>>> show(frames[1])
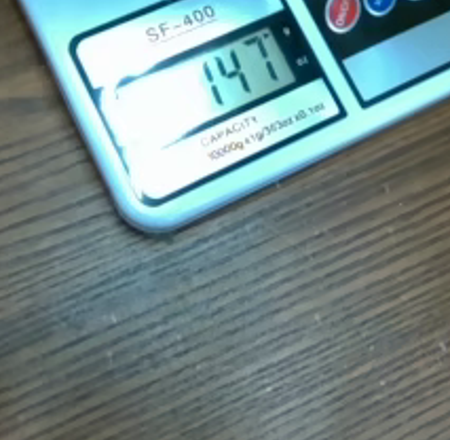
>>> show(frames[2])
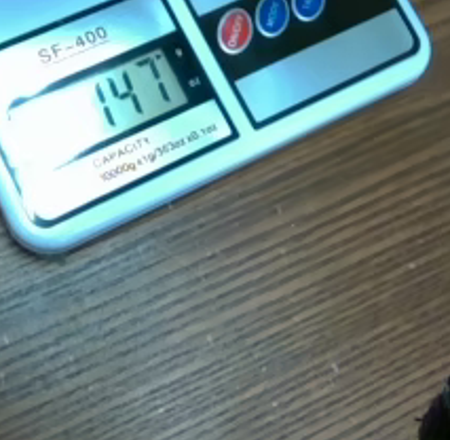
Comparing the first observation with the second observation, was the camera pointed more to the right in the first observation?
no

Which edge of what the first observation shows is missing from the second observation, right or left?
left

